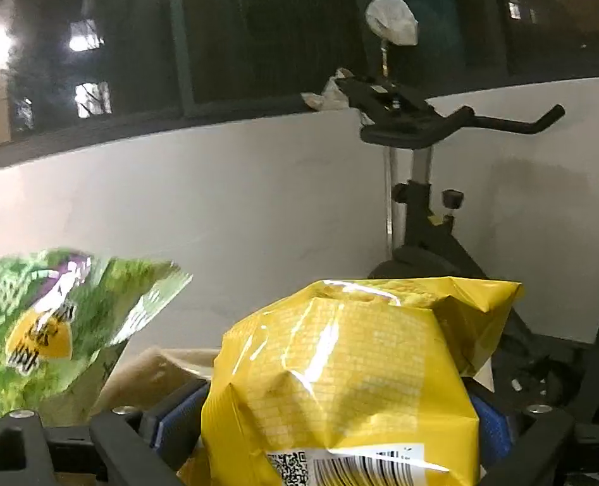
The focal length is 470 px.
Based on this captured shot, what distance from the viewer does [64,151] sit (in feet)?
3.530

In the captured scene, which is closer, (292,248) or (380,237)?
(292,248)

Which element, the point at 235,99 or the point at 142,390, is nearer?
the point at 142,390

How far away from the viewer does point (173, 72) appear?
1.316 metres

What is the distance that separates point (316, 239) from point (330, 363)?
1.343 meters

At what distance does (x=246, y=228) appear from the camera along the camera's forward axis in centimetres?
133.0

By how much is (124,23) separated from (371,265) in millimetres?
1113

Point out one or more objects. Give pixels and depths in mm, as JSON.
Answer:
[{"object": "black exercise bike", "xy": [451, 251], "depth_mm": 1112}]

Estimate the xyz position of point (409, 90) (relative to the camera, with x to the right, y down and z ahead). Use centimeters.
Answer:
(29.7, -42.4, 122.9)

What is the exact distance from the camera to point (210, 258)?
1278mm

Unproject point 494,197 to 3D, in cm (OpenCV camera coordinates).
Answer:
(55.8, -13.7, 127.5)

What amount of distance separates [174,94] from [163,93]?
3.3 centimetres

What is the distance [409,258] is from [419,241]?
0.181 ft

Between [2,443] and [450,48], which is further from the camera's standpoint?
[450,48]

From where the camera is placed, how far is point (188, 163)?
1237 mm

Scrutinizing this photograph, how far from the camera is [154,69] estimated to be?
128.7 centimetres

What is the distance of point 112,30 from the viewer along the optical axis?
3.991ft

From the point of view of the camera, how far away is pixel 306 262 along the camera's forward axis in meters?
1.433
